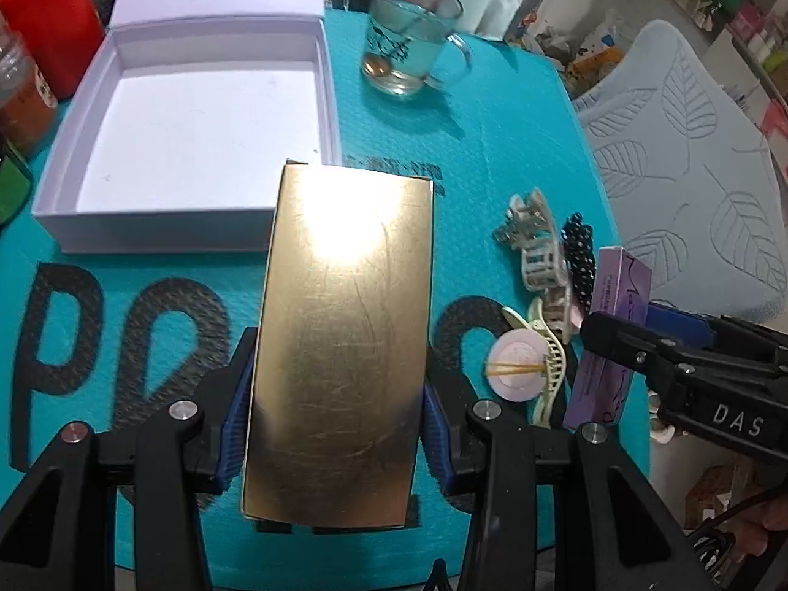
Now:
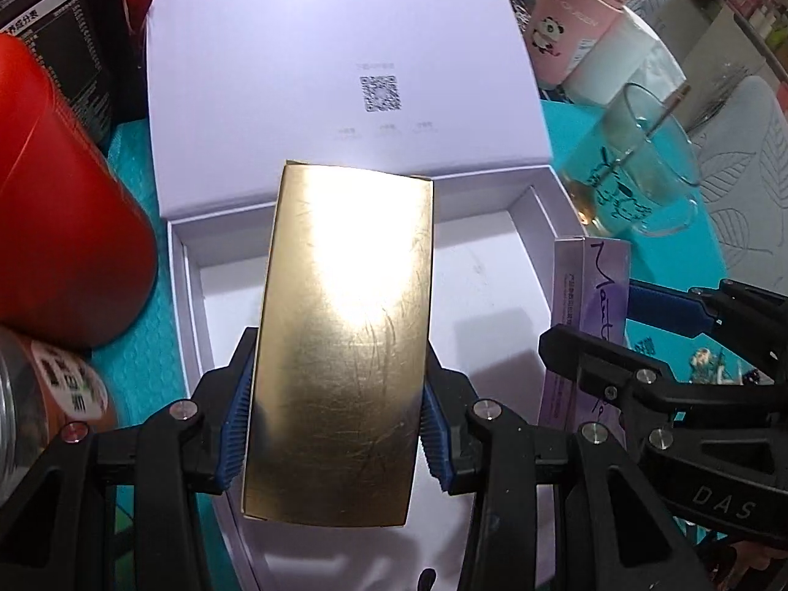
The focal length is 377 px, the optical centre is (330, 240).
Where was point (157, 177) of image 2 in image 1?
[113, 13]
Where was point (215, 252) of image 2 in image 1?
[133, 55]
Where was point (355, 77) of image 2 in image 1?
out of view
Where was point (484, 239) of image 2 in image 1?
[284, 70]
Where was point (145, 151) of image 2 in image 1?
hidden
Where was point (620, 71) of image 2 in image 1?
[472, 0]
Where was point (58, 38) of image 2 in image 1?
out of view
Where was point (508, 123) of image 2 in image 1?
out of view
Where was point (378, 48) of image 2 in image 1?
out of view
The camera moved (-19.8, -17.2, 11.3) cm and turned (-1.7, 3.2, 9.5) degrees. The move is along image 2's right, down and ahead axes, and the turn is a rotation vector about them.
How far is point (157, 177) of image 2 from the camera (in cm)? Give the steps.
In image 1: (113, 13)
Lens distortion: too large to triangulate
Depth ≈ 15.4 cm
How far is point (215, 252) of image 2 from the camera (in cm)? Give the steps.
In image 1: (133, 55)
Lens distortion: too large to triangulate
Depth ≈ 19.0 cm
